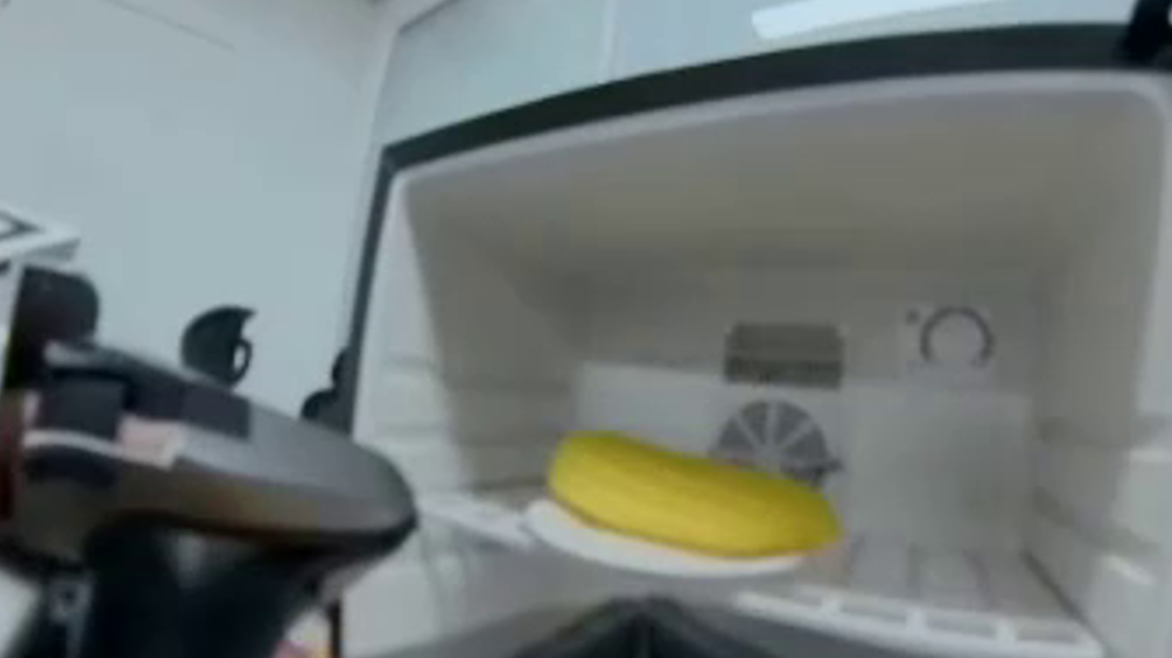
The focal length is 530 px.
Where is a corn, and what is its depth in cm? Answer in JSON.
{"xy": [613, 481], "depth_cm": 25.7}
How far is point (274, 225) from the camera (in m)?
1.626
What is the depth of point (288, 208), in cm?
166.2
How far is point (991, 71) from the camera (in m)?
0.144
